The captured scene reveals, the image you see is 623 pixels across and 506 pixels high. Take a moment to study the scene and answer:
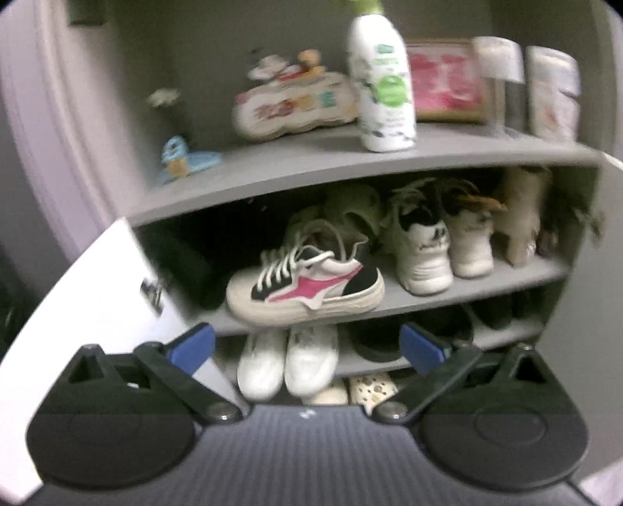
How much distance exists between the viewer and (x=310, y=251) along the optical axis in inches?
16.14

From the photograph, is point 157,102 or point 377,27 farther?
point 157,102

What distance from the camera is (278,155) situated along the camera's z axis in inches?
15.87

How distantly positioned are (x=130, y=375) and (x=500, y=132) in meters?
0.46

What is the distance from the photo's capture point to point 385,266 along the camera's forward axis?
508 mm

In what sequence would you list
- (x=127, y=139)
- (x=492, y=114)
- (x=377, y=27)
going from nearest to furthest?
(x=377, y=27) < (x=492, y=114) < (x=127, y=139)

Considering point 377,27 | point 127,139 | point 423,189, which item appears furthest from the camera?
point 423,189

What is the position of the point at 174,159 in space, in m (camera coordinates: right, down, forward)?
(-0.223, -0.156, 0.424)

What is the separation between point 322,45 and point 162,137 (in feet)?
1.19

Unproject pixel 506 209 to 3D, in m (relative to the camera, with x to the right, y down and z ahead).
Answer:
(0.341, -0.078, 0.420)

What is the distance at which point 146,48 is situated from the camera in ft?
1.32

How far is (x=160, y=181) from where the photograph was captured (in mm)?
457

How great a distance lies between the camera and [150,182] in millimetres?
440

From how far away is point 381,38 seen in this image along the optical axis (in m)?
0.25

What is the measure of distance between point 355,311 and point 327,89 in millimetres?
387

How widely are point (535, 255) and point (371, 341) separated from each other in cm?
38.1

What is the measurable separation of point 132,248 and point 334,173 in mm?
307

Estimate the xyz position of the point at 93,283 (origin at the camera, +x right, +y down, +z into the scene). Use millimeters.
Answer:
(-277, 37, 296)

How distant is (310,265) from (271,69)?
384 millimetres

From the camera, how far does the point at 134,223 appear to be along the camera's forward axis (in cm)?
37.0

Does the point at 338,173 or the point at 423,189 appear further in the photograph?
the point at 423,189

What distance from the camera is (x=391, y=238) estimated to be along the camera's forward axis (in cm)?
49.2
